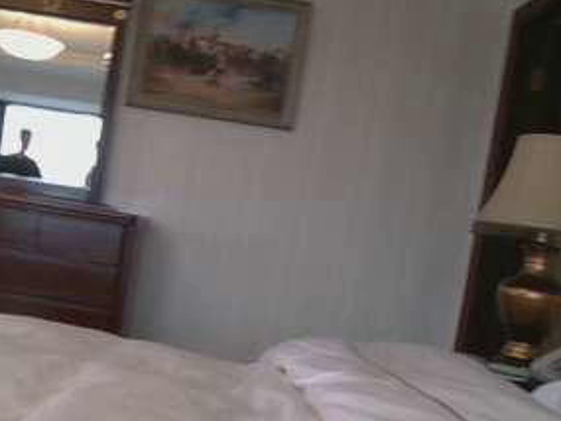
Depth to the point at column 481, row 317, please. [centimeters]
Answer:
About 365.2 centimeters.
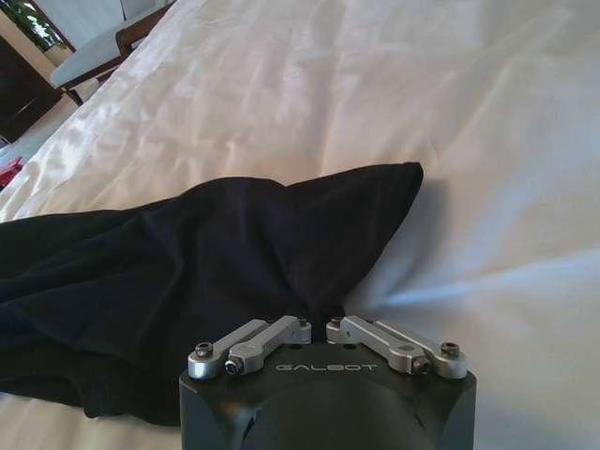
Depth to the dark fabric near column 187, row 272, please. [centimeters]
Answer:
About 27.6 centimeters.
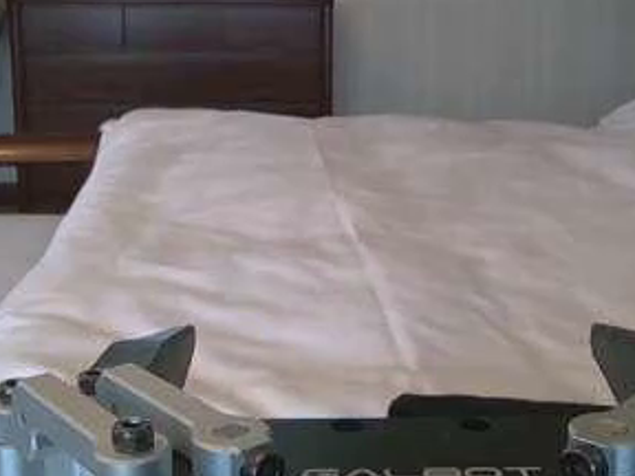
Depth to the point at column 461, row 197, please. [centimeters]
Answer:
About 100.4 centimeters.
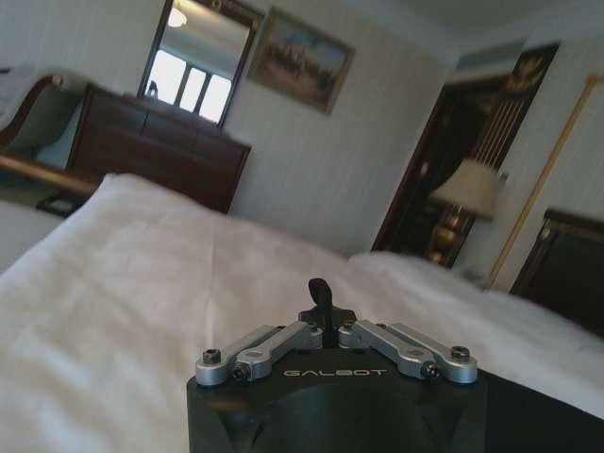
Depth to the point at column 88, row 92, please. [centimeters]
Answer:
About 244.0 centimeters.
